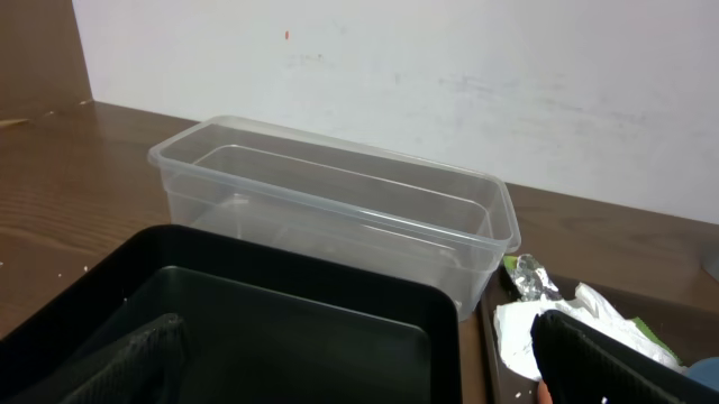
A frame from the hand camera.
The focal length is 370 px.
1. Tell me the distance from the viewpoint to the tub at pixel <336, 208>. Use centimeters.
29.7
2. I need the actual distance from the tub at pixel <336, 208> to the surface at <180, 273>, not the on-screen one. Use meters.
0.156
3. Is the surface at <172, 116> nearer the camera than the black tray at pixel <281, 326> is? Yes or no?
No.
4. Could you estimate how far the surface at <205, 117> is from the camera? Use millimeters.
634
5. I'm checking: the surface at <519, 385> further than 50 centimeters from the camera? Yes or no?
No.
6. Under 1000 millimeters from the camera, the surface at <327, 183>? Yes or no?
Yes.
